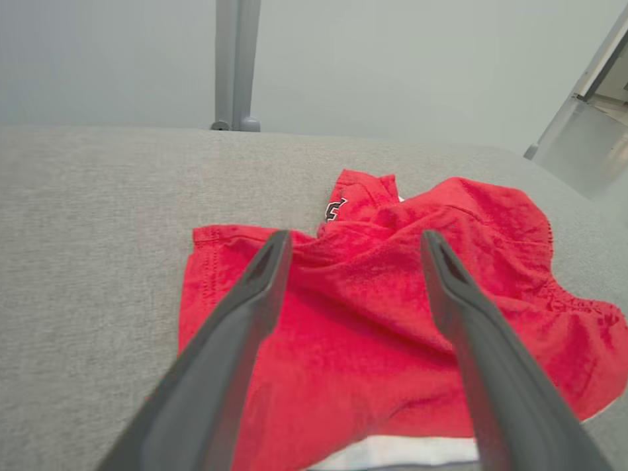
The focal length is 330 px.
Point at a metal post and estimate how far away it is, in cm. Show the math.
Position in the image: (233, 61)
Opposite edges: (215, 61), (254, 63)
Size in the image = √((254 - 215)² + (63 - 61)²) = 39 px
Actual size ≈ 6.6 cm
Depth = focal length × actual size / size in the image = 330 × 6.6 / 39 = 55.8 cm
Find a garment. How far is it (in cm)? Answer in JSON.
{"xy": [386, 311], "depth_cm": 17.6}
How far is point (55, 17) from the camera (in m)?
0.408
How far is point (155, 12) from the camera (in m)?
0.459
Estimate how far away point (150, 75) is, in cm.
51.5
